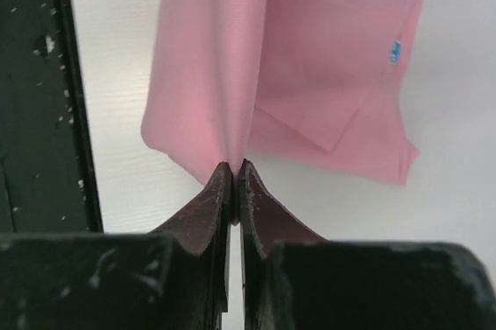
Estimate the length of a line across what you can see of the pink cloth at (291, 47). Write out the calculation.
Real size ≈ 21.6 cm
Edges: (159, 27), (406, 65)
Size in the image = sqrt((406 - 159)^2 + (65 - 27)^2) = 250 px
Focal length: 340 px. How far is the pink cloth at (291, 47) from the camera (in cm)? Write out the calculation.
Depth = focal length * real size / size in the image = 340 * 21.6 / 250 = 29.4 cm
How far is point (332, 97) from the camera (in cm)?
29.5
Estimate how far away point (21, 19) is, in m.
0.286
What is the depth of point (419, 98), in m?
0.300
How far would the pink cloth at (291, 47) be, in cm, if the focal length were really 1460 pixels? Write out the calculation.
Depth = focal length * real size / size in the image = 1460 * 21.6 / 250 = 126.1 cm
